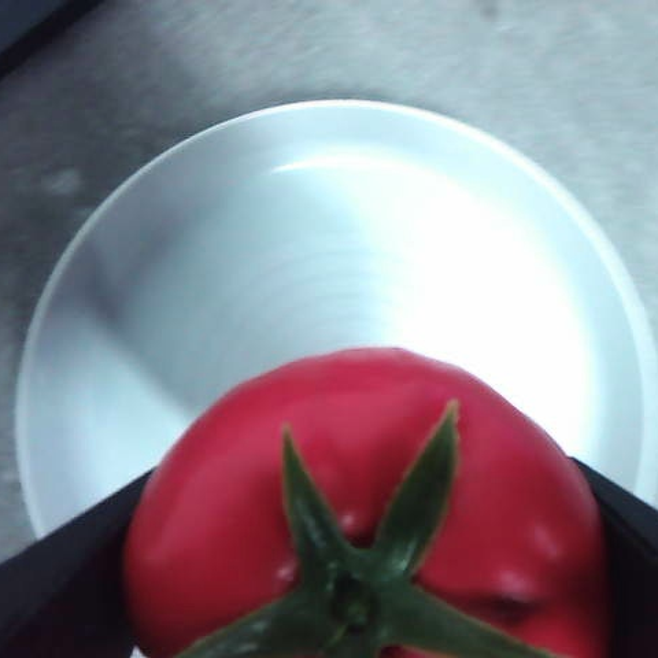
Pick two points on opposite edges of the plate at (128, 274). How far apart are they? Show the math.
Physical size ≈ 17.7 cm
Opposite edges: (29, 327), (636, 293)
Size in the image = sqrt((636 - 29)^2 + (327 - 293)^2) = 608 px
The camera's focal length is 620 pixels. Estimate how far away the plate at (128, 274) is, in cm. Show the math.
Depth = focal length * physical size / size in the image = 620 * 17.7 / 608 = 18.0 cm
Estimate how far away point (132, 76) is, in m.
0.191
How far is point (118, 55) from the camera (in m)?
0.190
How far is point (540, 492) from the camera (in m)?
0.091
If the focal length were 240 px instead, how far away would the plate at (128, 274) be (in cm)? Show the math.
Depth = focal length * physical size / size in the image = 240 * 17.7 / 608 = 7.0 cm
